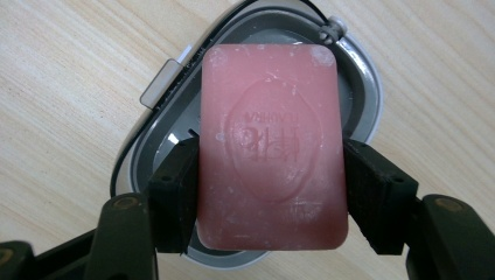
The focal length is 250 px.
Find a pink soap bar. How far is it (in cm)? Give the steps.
Location: (272, 205)
Endpoints: (272, 44), (272, 249)
Size in the image = 249 - 44 = 205 px
True size ~ 6.9 cm
Depth = focal length * true size / size in the image = 250 * 6.9 / 205 = 8.4 cm
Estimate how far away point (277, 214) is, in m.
0.08
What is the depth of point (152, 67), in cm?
15.3
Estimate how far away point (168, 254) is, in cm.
17.9
